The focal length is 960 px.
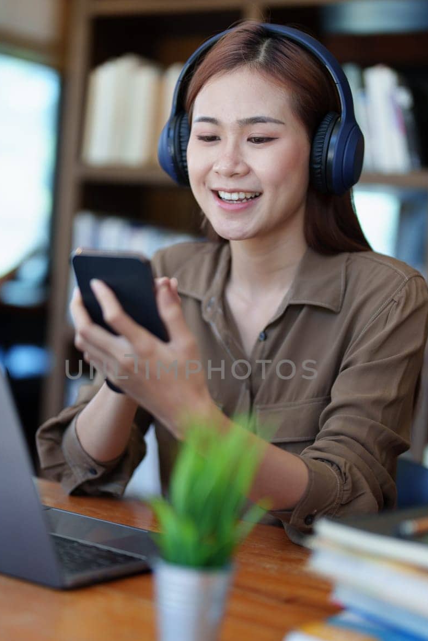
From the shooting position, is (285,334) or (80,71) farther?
(80,71)

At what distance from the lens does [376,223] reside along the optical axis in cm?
296

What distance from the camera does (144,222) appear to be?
10.9 feet

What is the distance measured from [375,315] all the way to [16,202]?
15.4ft

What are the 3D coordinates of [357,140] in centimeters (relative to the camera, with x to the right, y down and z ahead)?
(22, -28, 151)

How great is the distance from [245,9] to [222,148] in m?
1.39

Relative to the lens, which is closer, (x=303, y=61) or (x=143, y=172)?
(x=303, y=61)

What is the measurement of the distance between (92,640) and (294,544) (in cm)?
49

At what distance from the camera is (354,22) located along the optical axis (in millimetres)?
2854

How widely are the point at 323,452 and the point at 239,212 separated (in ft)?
1.49

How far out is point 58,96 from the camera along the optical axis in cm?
614

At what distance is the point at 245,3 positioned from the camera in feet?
9.18

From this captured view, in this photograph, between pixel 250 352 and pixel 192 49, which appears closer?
pixel 250 352

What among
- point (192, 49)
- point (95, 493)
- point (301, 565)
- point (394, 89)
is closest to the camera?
point (301, 565)

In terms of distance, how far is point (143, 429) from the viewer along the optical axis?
5.27ft

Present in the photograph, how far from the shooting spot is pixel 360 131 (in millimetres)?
1549

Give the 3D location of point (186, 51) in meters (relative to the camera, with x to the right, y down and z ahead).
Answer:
(-0.09, -0.90, 3.24)

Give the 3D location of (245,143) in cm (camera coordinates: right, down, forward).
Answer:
(5, -28, 156)

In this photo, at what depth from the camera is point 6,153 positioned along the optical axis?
230 inches

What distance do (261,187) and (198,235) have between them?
1506 millimetres

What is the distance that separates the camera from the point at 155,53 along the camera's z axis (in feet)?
10.8

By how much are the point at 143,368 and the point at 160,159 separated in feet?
2.62

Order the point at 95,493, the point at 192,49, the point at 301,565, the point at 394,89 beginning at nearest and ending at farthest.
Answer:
the point at 301,565 → the point at 95,493 → the point at 394,89 → the point at 192,49
